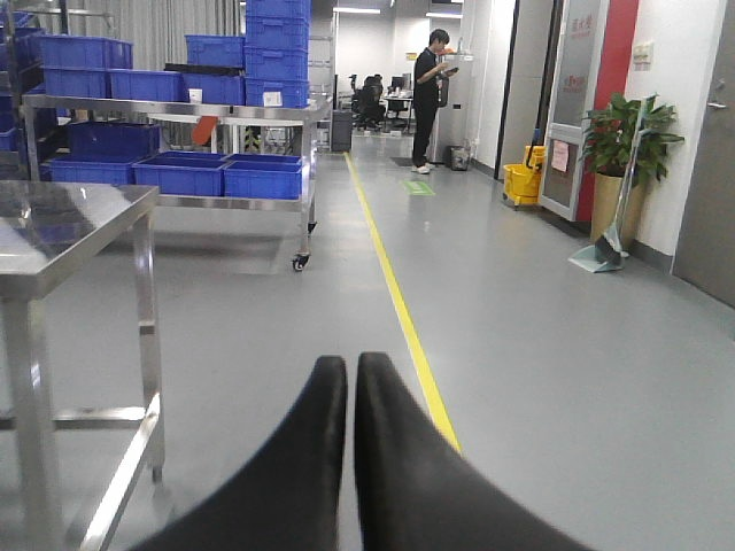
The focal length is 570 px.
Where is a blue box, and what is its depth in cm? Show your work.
Location: (129, 85)
Opposite edges: (111, 83), (183, 87)
Size in pixels = √((183 - 111)² + (87 - 83)²) = 72 px
Real size ≈ 36.6 cm
Distance = focal length × real size / size in pixels = 570 × 36.6 / 72 = 289.8 cm
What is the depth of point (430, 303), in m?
2.752
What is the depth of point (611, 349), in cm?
237.9
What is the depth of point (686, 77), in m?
3.288
